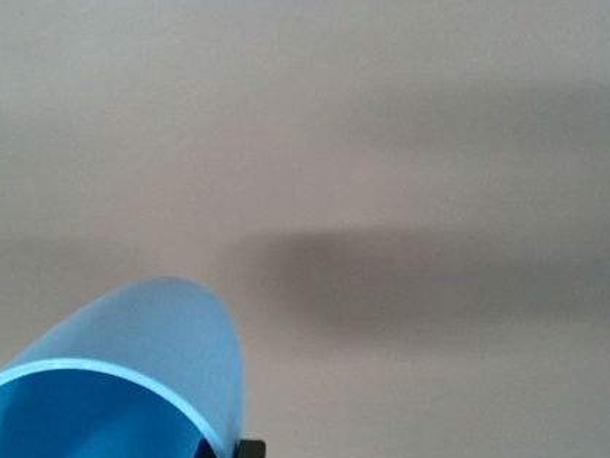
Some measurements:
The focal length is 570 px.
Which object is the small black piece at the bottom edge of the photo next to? The small black piece is next to the cup.
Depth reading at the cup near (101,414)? about 20.1 centimeters
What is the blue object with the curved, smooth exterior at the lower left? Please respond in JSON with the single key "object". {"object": "cup"}
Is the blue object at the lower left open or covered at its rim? The blue object is open at its rim.
